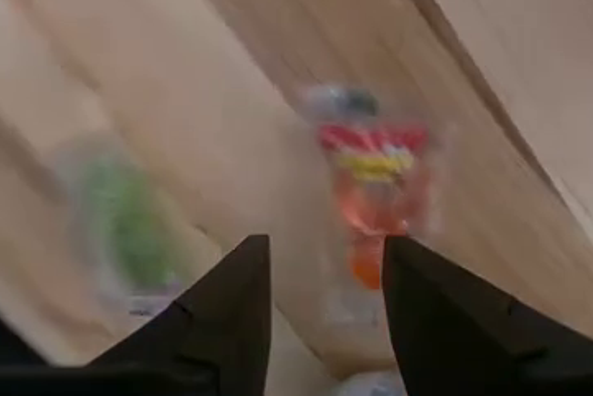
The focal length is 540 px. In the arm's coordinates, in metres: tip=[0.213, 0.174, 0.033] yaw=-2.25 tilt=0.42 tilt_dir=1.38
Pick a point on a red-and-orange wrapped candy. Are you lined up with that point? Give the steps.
Red-and-orange wrapped candy: pixel (373, 181)
Where the gripper would land: (379, 167)
Offset right in the image ≈ -0.001 m
Offset up in the image ≈ -0.005 m
Image right, in the arm's axes = (cos(yaw), sin(yaw)) = (cos(-2.25), sin(-2.25)) = (-0.628, -0.778)
Image up, in the arm's axes = (-sin(yaw), cos(yaw)) = (0.778, -0.628)
Move = offset right * image right + offset up * image up = -0.001 * (-0.628, -0.778) + (-0.005) * (0.778, -0.628) = (-0.003, 0.004) m
Goal = tip + move = (0.213, 0.174) + (-0.003, 0.004) = (0.210, 0.178) m
Distance to move = sqrt((-0.003)^2 + 0.004^2) = 0.005 m
Lined up (within 0.02 m)? 0.005 < 0.02, so yes
